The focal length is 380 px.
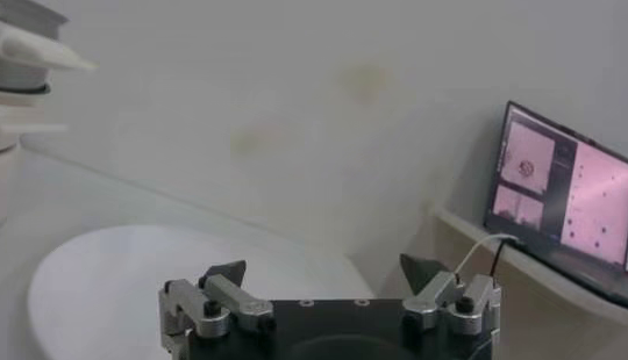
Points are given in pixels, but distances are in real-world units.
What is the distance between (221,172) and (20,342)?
44.6 cm

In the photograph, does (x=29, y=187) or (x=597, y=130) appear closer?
(x=29, y=187)

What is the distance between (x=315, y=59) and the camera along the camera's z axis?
690 millimetres

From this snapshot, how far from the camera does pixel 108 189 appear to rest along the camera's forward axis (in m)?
0.592

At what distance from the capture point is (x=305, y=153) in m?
0.720

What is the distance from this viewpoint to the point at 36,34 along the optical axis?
30.7cm

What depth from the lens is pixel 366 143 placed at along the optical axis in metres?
0.743

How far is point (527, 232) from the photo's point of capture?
0.725 meters

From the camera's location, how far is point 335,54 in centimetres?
69.6

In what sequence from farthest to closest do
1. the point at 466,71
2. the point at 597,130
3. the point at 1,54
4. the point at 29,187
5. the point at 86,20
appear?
the point at 597,130, the point at 466,71, the point at 86,20, the point at 29,187, the point at 1,54

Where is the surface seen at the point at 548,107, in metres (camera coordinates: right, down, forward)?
(0.499, -0.155, 0.816)

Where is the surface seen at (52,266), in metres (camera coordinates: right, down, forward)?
(-0.221, 0.073, 0.319)

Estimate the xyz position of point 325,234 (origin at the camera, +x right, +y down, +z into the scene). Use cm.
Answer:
(2.2, 10.6, 76.0)

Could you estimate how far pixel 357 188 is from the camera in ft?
2.482

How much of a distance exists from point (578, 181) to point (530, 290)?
25.2 cm

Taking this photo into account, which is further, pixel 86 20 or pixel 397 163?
pixel 397 163

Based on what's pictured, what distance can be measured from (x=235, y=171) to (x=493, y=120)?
1.753 feet

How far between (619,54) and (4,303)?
1.112 metres

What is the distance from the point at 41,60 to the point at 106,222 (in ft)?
0.866

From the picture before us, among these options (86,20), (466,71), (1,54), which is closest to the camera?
(1,54)

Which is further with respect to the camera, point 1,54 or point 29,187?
point 29,187

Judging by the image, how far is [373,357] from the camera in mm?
134

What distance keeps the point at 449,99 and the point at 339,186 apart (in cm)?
28.1
